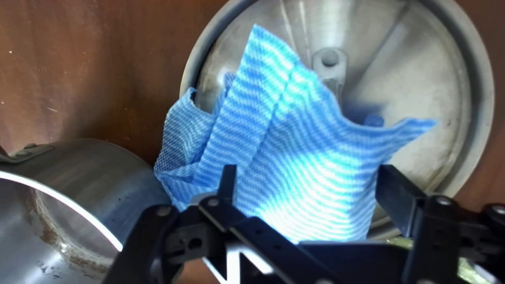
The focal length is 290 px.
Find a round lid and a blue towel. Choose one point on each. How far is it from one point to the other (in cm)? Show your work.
Round lid: pixel (393, 51), depth: about 17.4 cm
Blue towel: pixel (307, 156), depth: about 16.4 cm
Offset in the image plane: about 8.2 cm
Depth offset = 17.4 - 16.4 = 1.0 cm
Straight-line distance = sqrt(offset in the image plane^2 + depth offset^2) = sqrt(8.2^2 + 1.0^2) = 8.3 cm
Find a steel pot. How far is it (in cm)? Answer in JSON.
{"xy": [79, 187], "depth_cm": 15.8}
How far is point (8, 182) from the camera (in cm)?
23.1
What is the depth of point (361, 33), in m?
0.173
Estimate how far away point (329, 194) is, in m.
0.161
